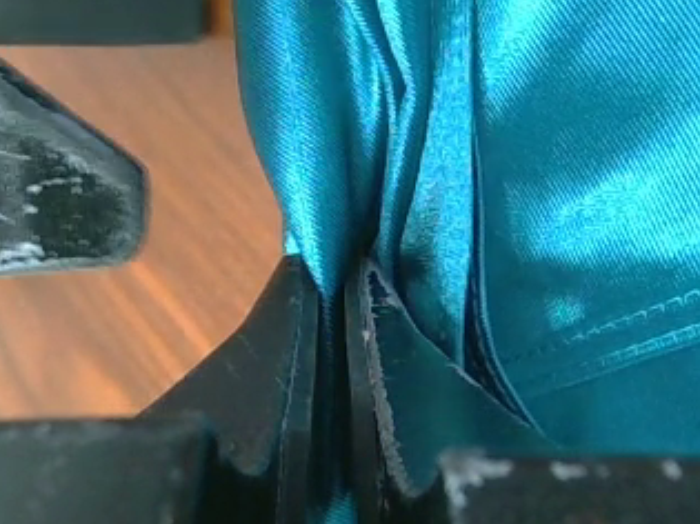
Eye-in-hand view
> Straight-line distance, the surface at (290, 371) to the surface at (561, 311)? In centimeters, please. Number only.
4.9
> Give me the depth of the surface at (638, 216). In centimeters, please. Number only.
11.7
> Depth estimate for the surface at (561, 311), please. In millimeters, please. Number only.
128
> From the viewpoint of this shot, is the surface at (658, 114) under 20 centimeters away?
yes
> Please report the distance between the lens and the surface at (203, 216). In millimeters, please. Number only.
182
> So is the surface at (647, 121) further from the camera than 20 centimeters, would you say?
no
